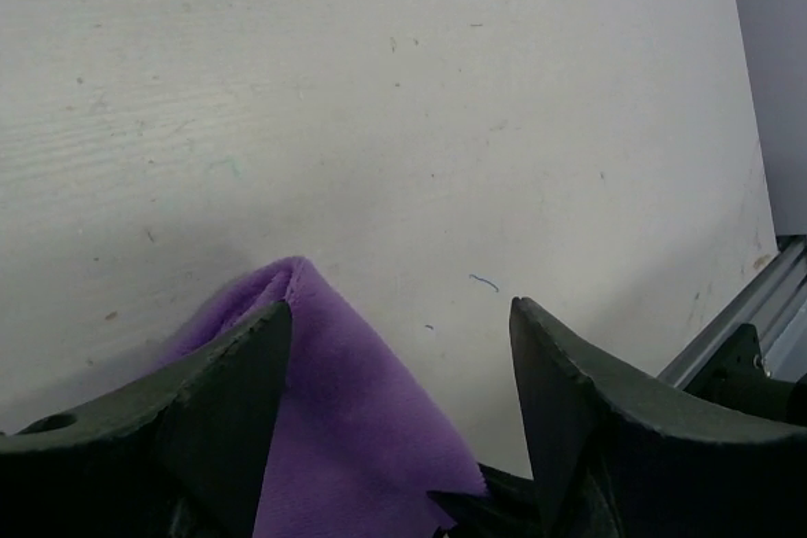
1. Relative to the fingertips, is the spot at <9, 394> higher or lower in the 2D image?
lower
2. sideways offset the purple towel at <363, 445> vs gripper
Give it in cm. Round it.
left by 2 cm
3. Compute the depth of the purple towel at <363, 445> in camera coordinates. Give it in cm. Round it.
21 cm
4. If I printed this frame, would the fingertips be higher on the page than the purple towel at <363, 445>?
yes
